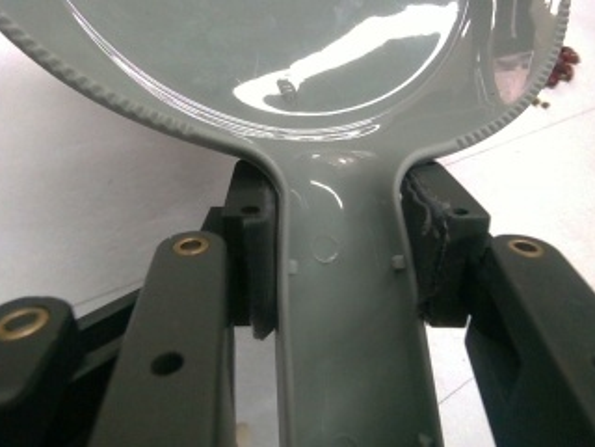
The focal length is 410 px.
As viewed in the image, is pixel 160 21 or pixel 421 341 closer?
pixel 421 341

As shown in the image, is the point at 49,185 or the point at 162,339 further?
the point at 49,185

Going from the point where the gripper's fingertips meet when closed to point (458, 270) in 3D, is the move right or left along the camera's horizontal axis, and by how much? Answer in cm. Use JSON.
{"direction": "right", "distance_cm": 2.5}

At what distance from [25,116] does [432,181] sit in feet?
0.56

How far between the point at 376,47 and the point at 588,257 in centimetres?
16.9

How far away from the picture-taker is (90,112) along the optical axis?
18.3 cm

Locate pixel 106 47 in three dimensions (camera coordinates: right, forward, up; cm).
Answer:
(-5.0, 10.7, 4.6)

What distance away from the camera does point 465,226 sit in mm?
78

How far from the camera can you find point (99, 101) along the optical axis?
0.280 ft

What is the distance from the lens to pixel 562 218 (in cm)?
22.1

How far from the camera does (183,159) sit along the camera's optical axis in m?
0.18

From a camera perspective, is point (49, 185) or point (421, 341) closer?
point (421, 341)

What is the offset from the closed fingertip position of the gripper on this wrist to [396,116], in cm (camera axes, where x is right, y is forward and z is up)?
(2.3, 1.8, 2.9)

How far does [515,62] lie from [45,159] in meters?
0.18

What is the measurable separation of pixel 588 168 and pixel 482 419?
18.1 cm

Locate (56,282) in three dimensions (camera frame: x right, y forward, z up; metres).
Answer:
(-0.086, 0.147, -0.021)

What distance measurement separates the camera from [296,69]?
5.01 inches

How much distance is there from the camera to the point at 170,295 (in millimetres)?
65

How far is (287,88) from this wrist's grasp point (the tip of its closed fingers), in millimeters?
42

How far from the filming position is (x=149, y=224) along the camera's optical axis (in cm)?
16.5

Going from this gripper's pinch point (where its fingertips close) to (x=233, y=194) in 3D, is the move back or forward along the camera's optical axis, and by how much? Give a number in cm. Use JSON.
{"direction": "back", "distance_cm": 1.9}

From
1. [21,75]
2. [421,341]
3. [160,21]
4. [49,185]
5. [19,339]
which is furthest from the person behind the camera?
[21,75]

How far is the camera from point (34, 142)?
17.0 cm

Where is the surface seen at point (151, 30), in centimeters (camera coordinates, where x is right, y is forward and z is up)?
(-4.1, 11.4, 5.4)

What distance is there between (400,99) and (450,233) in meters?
0.07

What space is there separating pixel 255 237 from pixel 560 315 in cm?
5.3

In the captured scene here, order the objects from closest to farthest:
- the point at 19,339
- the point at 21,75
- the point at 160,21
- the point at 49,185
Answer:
1. the point at 19,339
2. the point at 160,21
3. the point at 49,185
4. the point at 21,75
